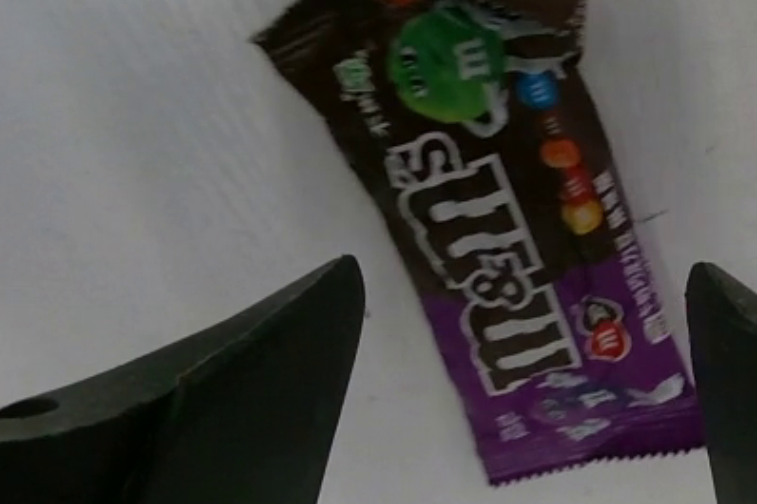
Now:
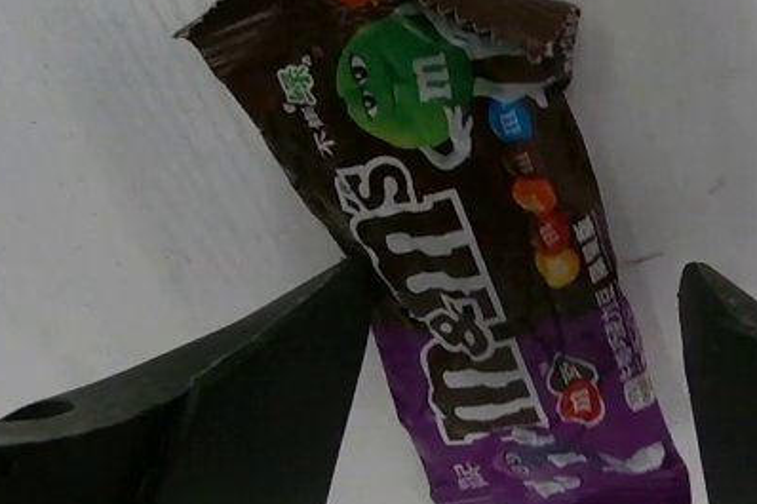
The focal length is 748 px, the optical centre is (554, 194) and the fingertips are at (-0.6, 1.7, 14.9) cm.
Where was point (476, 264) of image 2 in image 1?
[514, 219]
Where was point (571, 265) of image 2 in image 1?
[594, 214]
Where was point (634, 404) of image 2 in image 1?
[653, 338]
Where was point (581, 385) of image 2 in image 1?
[607, 324]
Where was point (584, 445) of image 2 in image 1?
[612, 382]
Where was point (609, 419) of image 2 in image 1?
[634, 352]
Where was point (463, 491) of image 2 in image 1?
[505, 443]
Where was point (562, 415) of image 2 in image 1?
[592, 354]
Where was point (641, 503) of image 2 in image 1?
[666, 434]
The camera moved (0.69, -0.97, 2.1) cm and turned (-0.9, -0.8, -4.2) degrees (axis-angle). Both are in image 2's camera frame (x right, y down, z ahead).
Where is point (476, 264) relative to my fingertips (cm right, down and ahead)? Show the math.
In image 1: (514, 219)
Lens distortion: small
Without the rotation = (514, 219) rotated by (0.9, 0.8, 4.2) degrees = (523, 205)
Disparity in y = 205 - 264 = -59 px
Pixels from centre = 205 - 194 = 11 px
Depth = (focal length * move down - pixels from centre * move ahead) / disparity = (748 * (-0.97) - 11 * 2.1) / (-59) = (-725.56 - 23.1) / (-59) = -748.66 / (-59) = 12.7 cm
Right of the camera = (x - centre x) * depth / focal length = (476 - 554) * 12.7 / 748 = -1.3 cm
Down from the camera = (y - centre y) * depth / focal length = (264 - 194) * 12.7 / 748 = 1.2 cm
Offset = (right, down, depth) - fingertips = (-1.3, 1.2, 12.7) - (-0.6, 1.7, 14.9) = (-0.7, -0.5, -2.2) cm
Is that point where the fingertips would close? no
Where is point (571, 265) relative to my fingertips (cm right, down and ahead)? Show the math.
In image 1: (594, 214)
Lens distortion: small
Without the rotation = (594, 214) rotated by (0.9, 0.8, 4.2) degrees = (603, 206)
Disparity in y = 206 - 265 = -59 px
Pixels from centre = 206 - 194 = 12 px
Depth = (focal length * move down - pixels from centre * move ahead) / disparity = (748 * (-0.97) - 12 * 2.1) / (-59) = (-725.56 - 25.2) / (-59) = -750.76 / (-59) = 12.7 cm
Right of the camera = (x - centre x) * depth / focal length = (571 - 554) * 12.7 / 748 = 0.3 cm
Down from the camera = (y - centre y) * depth / focal length = (265 - 194) * 12.7 / 748 = 1.2 cm
Offset = (right, down, depth) - fingertips = (0.3, 1.2, 12.7) - (-0.6, 1.7, 14.9) = (0.9, -0.5, -2.2) cm
Is that point where the fingertips would close? no
